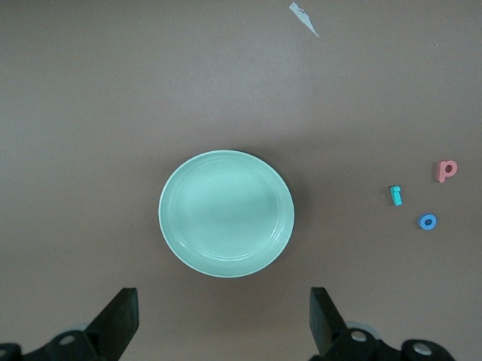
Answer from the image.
Is my end effector aligned on the green plate at pixel <227, 210> inside 30 mm? Return a boolean. True
